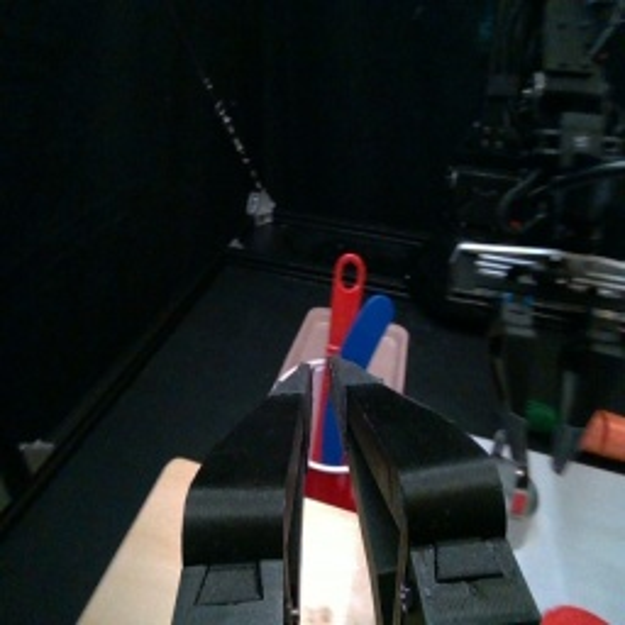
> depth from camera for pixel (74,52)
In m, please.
0.418 m
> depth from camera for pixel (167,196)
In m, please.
0.591 m
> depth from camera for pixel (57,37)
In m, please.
0.399 m
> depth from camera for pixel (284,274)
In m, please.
0.716 m
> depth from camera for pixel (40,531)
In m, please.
0.351 m
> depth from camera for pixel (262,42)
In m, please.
0.815 m
